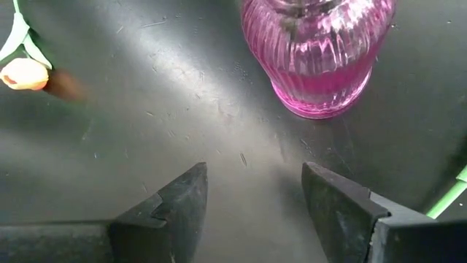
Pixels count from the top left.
- To center the gripper's aim on the pink vase located at column 317, row 55, which vertical direction in the camera picture? Tell me briefly.
- In the picture, up.
- What side-to-side motion aligns the claw with the pink vase located at column 317, row 55? Tell me briefly.
- Best guess: 19 mm to the right.
